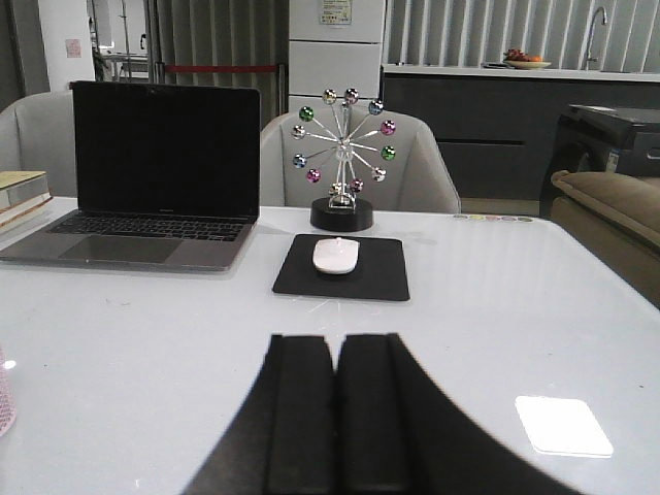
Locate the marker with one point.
not in the image

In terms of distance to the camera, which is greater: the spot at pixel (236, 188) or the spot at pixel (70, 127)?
the spot at pixel (70, 127)

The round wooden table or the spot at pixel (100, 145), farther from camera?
not in this picture

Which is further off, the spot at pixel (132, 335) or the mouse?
the mouse

